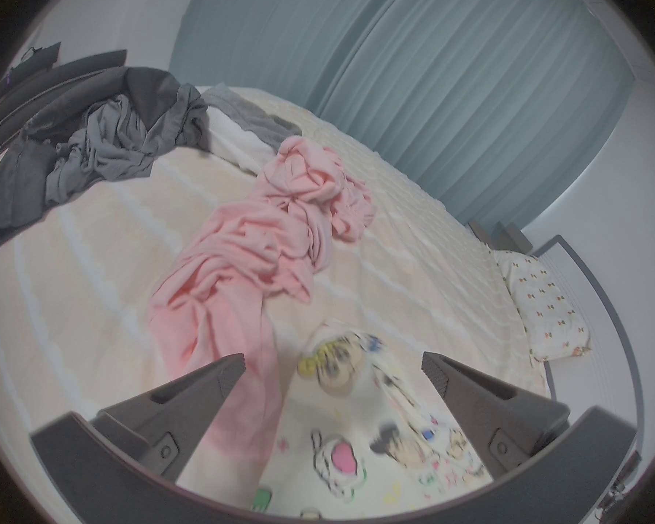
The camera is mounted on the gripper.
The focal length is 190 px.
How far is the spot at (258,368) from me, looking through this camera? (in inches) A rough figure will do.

5

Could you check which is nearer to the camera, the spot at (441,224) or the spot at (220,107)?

spot at (220,107)

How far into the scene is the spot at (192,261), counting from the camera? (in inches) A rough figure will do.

5

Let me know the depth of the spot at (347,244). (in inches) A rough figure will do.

11

